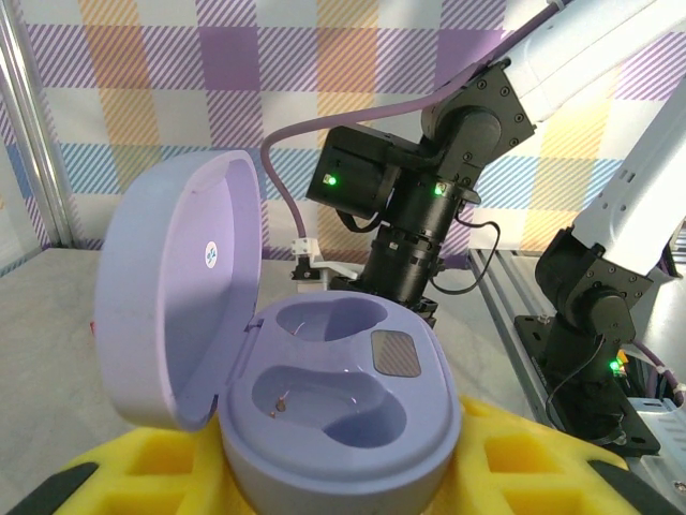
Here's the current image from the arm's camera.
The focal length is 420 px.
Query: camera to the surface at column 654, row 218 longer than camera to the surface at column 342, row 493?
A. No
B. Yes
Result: B. Yes
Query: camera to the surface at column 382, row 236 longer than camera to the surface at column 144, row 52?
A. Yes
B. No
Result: B. No
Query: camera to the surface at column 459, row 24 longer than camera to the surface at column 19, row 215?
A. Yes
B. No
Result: B. No
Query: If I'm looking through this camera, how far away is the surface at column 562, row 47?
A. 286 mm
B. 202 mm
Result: A. 286 mm
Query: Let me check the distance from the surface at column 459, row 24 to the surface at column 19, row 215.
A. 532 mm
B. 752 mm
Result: B. 752 mm
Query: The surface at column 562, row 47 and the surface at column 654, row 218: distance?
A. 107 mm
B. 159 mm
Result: B. 159 mm
